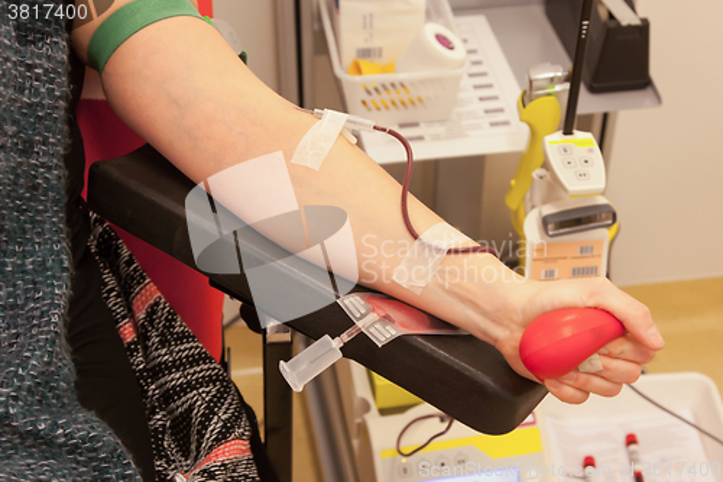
From where the camera is, is the white medical tape at (427, 256) the more distant one compared to pixel (435, 74)? True or false? False
How far off is the padded armrest at (401, 362) from whoever took this picture (centimeters)? Approximately 69.7 centimetres
What's the depth to the paper label at (567, 259) (centimeters)? Approximately 108.0 centimetres
Looking at this photo, what's the depth of pixel (440, 382) (centimeters)? Approximately 69.1 centimetres
Check whether the distance from the camera to pixel (596, 385) is below 60 centimetres. True or false? False
Give me the depth of pixel (391, 18). In centimeters, please. Approximately 114.5 centimetres
If you measured straight from the paper label at (567, 259) to the white medical tape at (427, 256) with a ruler, what would you get (centimeters)? Approximately 37.4 centimetres
